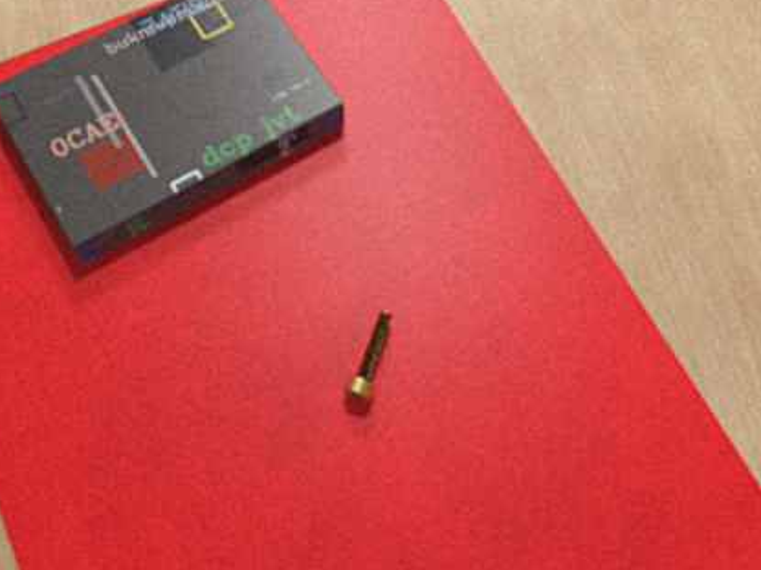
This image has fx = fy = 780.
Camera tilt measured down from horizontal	67 deg
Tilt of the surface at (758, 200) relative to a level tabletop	0 deg
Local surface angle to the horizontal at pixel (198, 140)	0 deg
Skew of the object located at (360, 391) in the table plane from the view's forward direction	18 deg
